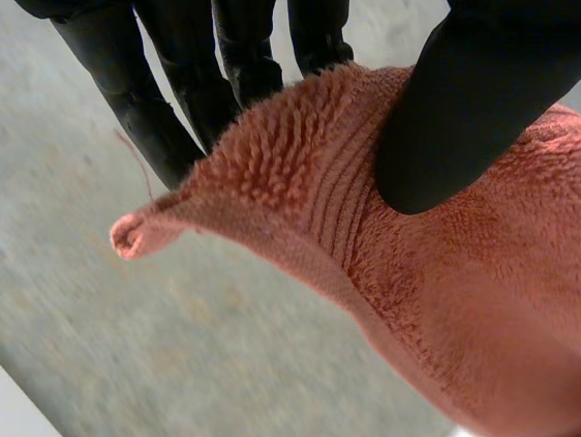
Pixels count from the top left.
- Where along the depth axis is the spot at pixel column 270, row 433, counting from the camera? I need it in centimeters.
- 63.2 cm.
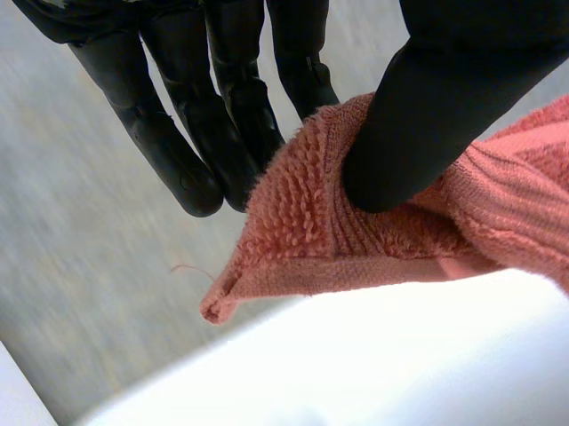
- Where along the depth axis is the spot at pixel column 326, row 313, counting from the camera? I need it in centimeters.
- 51.4 cm.
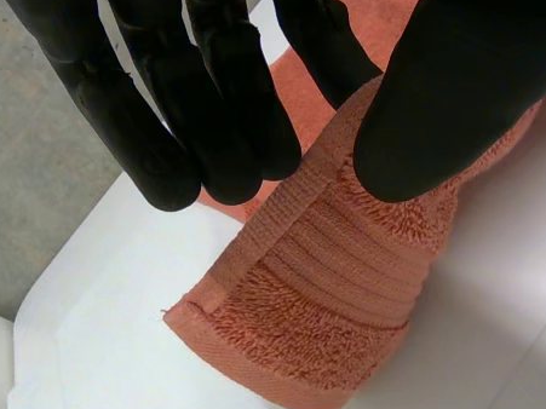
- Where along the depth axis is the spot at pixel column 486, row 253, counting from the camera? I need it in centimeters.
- 19.9 cm.
